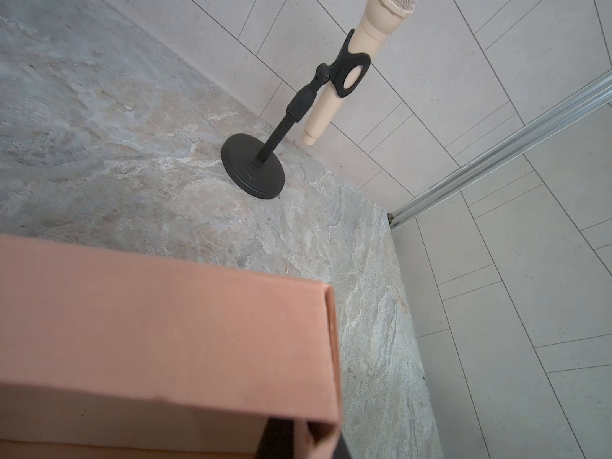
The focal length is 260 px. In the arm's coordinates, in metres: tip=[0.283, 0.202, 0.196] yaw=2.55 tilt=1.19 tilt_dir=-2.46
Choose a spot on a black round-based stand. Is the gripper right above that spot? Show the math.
Black round-based stand: at (259, 177)
Spot straight below the gripper: (161, 426)
Offset right in the image ≈ 0.055 m
Offset up in the image ≈ 0.311 m
Image right, in the arm's axes = (cos(yaw), sin(yaw)) = (cos(2.55), sin(2.55)) = (-0.830, 0.558)
Image up, in the arm's axes = (-sin(yaw), cos(yaw)) = (-0.558, -0.830)
Move = offset right × image right + offset up × image up = 0.055 × (-0.830, 0.558) + 0.311 × (-0.558, -0.830) = (-0.219, -0.227) m
Goal = tip + move = (0.283, 0.202) + (-0.219, -0.227) = (0.064, -0.025) m
Length of the move = √((-0.219)² + (-0.227)²) = 0.315 m
Lined up (within 0.02 m)? 0.315 ≥ 0.02, so no
